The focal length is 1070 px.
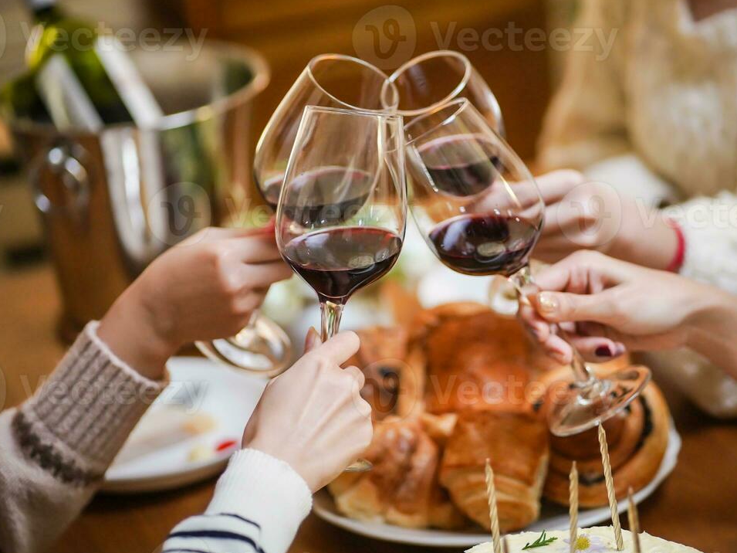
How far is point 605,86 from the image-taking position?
1.72 meters

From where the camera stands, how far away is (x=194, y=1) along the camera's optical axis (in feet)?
8.55

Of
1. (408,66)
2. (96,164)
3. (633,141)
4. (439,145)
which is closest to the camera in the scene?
(439,145)

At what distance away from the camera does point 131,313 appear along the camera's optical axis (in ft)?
3.28

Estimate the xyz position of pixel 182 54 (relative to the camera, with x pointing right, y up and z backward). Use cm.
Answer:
(-29, 35, -168)

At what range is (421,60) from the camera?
1.07 meters

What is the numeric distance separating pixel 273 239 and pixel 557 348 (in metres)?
0.28

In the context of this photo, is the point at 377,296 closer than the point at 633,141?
Yes

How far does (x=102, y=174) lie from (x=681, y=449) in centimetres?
76

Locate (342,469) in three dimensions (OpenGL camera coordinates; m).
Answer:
(-0.02, -0.14, -0.79)

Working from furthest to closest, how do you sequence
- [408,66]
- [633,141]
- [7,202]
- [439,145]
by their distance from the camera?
[7,202], [633,141], [408,66], [439,145]

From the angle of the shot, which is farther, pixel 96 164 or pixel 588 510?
pixel 96 164

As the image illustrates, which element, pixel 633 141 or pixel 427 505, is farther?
pixel 633 141

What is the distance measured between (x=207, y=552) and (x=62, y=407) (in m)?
0.31

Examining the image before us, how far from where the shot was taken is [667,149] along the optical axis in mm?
1542

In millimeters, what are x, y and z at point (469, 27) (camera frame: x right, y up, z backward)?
(275, 678, -2874)

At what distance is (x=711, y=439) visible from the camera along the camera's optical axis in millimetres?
1062

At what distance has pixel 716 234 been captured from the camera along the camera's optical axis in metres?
1.25

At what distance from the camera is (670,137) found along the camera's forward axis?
60.2 inches

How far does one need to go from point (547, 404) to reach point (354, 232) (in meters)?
0.27

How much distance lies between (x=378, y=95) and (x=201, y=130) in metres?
0.37

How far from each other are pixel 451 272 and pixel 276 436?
0.68 meters

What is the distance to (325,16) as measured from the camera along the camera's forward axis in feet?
9.04
